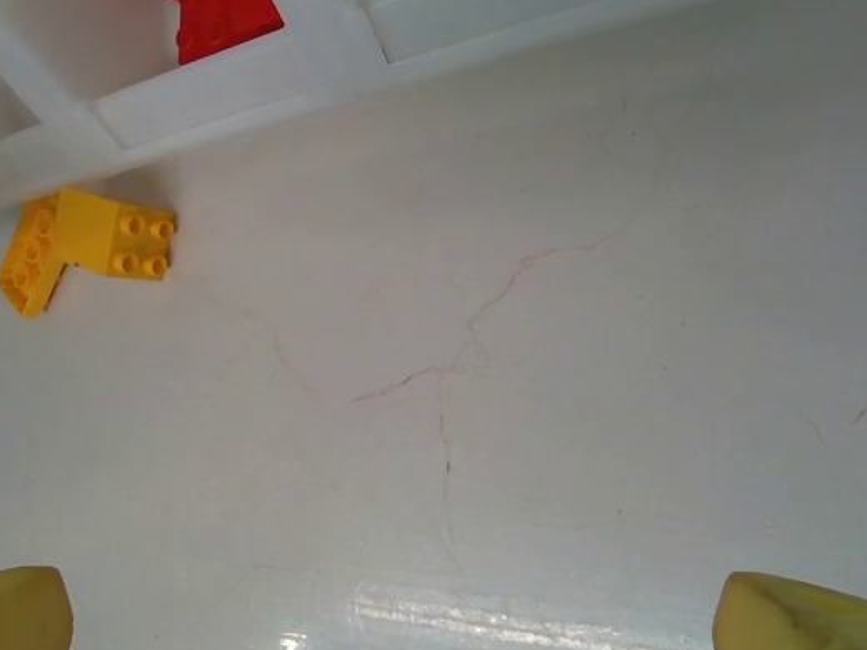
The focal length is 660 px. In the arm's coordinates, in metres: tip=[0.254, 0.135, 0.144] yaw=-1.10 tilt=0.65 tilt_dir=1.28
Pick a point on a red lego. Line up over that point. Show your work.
Red lego: pixel (225, 2)
Spot straight below the gripper: (589, 460)
Gap right in the image ≈ -0.125 m
Gap up in the image ≈ 0.160 m
Image right, in the arm's axes = (cos(yaw), sin(yaw)) = (cos(-1.10), sin(-1.10)) = (0.454, -0.891)
Image up, in the arm's axes = (-sin(yaw), cos(yaw)) = (0.891, 0.454)
Move = gap right × image right + gap up × image up = -0.125 × (0.454, -0.891) + 0.160 × (0.891, 0.454) = (0.086, 0.184) m
New position = tip + move = (0.254, 0.135) + (0.086, 0.184) = (0.340, 0.319) m
Distance to move = √(0.086² + 0.184²) = 0.203 m
Already lined up (within 0.02 m)? 0.203 ≥ 0.02, so no
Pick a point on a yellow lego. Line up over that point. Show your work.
Yellow lego: pixel (95, 234)
Spot straight below the gripper: (589, 460)
Gap right in the image ≈ -0.198 m
Gap up in the image ≈ 0.082 m
Image right, in the arm's axes = (cos(yaw), sin(yaw)) = (cos(-1.10), sin(-1.10)) = (0.454, -0.891)
Image up, in the arm's axes = (-sin(yaw), cos(yaw)) = (0.891, 0.454)
Move = gap right × image right + gap up × image up = -0.198 × (0.454, -0.891) + 0.082 × (0.891, 0.454) = (-0.017, 0.214) m
New position = tip + move = (0.254, 0.135) + (-0.017, 0.214) = (0.237, 0.349) m
Distance to move = √((-0.017)² + 0.214²) = 0.215 m
Already lined up (within 0.02 m)? 0.215 ≥ 0.02, so no
